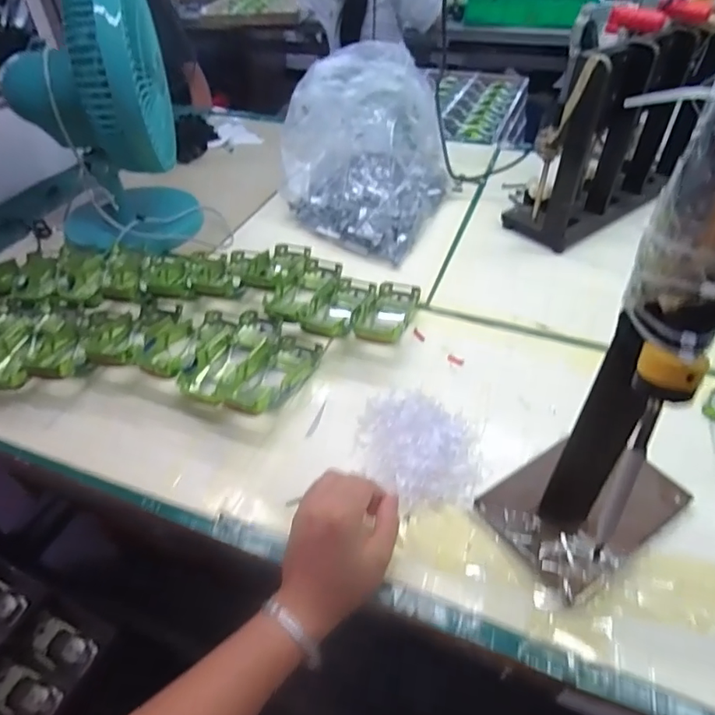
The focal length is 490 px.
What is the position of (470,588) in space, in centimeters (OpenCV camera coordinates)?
(8.4, 17.1, 36.7)

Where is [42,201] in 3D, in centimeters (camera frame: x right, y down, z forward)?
(-52.1, -25.8, 81.8)

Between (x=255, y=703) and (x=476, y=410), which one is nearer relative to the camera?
(x=255, y=703)

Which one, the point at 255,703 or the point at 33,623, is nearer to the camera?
the point at 255,703

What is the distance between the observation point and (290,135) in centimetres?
73.2

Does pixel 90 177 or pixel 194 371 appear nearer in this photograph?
pixel 194 371

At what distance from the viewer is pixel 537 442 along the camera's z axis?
46.1 cm

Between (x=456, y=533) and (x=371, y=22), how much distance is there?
78.96 inches

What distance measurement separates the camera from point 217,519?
0.412 meters

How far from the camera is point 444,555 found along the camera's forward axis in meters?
0.385

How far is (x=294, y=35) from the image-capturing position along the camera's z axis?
220.8 centimetres

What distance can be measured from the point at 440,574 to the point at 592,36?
60.1 cm

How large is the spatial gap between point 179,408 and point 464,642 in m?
0.329

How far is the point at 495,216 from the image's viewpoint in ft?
2.470

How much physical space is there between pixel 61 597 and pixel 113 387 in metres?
0.471

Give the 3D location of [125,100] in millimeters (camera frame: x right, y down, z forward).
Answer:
(-259, -286, 550)

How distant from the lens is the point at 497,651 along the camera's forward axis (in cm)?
34.2

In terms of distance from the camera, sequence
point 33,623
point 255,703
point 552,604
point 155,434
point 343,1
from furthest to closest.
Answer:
point 343,1 > point 33,623 > point 155,434 > point 552,604 > point 255,703

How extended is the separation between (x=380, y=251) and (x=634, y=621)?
48.9 cm

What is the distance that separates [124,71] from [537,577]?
0.634 meters

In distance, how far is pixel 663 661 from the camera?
1.083 ft

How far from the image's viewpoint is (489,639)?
344mm

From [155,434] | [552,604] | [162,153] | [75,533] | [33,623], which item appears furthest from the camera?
[75,533]
